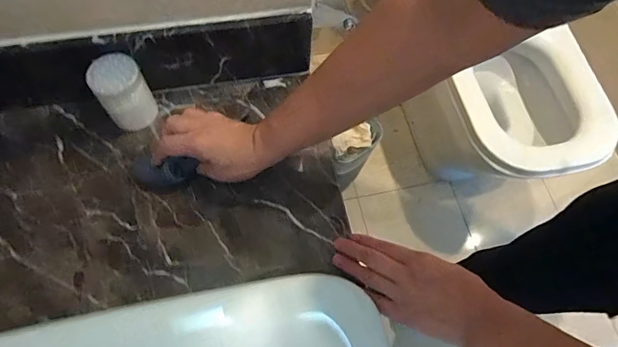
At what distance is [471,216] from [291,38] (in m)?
0.914

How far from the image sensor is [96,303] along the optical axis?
43.5 centimetres

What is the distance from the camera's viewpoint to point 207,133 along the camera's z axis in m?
0.455

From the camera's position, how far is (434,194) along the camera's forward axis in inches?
48.79

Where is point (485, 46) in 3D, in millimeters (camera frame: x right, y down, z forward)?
(133, -96, 305)

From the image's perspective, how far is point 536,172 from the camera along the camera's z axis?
2.737ft

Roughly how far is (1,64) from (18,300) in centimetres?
27.5

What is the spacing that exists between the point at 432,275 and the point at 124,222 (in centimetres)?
35.2

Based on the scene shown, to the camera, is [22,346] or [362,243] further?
[362,243]

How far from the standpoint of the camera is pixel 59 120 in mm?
529

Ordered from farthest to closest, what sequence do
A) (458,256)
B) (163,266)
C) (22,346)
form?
1. (458,256)
2. (163,266)
3. (22,346)

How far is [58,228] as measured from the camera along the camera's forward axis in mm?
470

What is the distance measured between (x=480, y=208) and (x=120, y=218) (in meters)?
1.057

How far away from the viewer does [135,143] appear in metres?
0.518

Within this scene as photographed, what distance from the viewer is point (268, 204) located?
19.57 inches

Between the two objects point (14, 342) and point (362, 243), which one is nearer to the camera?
point (14, 342)

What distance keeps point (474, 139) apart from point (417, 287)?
0.514m

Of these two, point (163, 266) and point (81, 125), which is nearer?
point (163, 266)

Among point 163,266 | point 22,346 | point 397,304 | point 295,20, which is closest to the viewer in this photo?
point 22,346

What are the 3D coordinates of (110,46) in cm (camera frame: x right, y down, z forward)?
(-23.4, -15.0, 47.4)

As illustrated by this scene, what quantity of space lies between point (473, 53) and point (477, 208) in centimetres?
100.9

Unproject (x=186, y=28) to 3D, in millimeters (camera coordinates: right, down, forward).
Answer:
(-146, -173, 478)

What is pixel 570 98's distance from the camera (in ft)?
2.766
